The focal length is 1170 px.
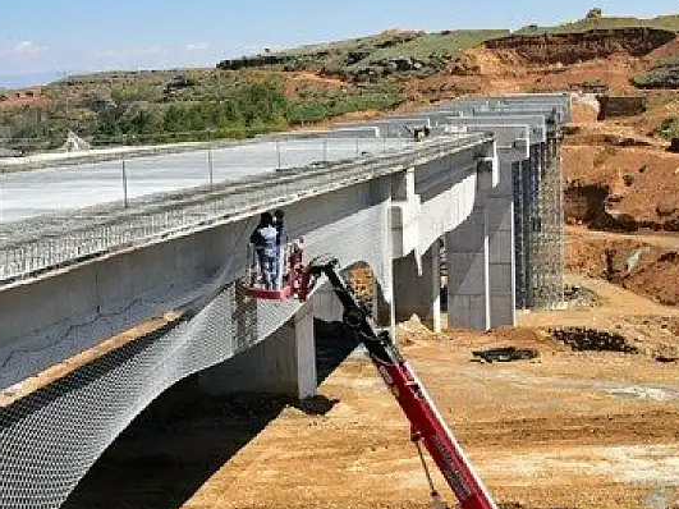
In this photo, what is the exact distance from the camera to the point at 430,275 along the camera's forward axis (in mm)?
40548

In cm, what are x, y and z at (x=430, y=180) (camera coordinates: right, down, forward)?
(254, -205, 3277)

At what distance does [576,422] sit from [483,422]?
1.94m

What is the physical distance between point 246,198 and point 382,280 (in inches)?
367

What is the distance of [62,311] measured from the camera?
44.4 feet

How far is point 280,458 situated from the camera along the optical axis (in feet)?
76.0

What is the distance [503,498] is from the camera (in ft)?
67.1

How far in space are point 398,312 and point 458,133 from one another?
651cm

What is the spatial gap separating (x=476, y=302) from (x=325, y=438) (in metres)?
18.5

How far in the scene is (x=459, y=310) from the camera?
4188 centimetres

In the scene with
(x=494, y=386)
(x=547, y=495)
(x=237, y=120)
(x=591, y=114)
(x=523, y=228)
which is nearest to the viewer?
(x=547, y=495)

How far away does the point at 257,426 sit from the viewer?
25226mm

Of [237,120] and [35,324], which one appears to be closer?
[35,324]

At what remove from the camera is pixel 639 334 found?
3873 centimetres

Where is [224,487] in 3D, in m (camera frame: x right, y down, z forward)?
(-2.17, 4.39, 21.86)

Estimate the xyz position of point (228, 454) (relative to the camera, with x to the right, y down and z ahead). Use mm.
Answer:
(-2257, 4061, 23594)

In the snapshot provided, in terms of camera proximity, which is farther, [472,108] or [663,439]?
[472,108]

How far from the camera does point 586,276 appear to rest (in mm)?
52739

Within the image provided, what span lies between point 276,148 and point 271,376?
7.09 meters

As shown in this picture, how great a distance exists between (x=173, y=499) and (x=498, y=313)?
2213 cm

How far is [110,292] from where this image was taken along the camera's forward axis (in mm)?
14645

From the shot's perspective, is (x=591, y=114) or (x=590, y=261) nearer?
(x=590, y=261)

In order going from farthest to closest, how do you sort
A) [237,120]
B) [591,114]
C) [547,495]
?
1. [591,114]
2. [237,120]
3. [547,495]
